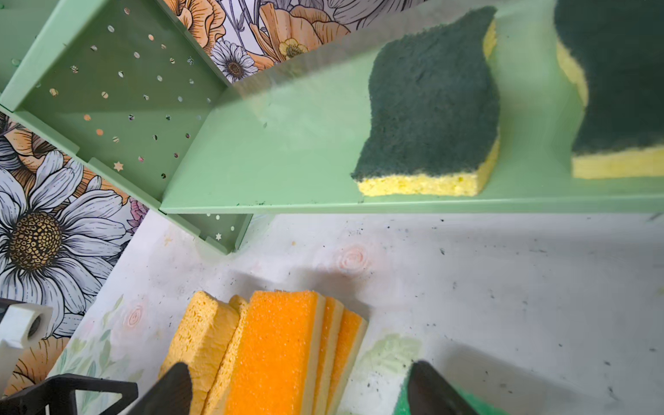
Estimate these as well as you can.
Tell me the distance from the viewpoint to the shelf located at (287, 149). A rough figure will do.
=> Close to 248 millimetres.
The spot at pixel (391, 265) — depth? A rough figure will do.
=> Its depth is about 292 millimetres.
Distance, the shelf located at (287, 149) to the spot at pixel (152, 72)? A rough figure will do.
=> Around 211 millimetres.
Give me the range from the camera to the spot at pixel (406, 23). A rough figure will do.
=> Roughly 259 millimetres from the viewpoint.
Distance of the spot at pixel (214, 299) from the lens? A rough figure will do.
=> That's 288 millimetres.
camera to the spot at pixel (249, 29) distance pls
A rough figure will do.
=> It's roughly 554 millimetres from the lens.
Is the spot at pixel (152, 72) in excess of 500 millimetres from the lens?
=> nope
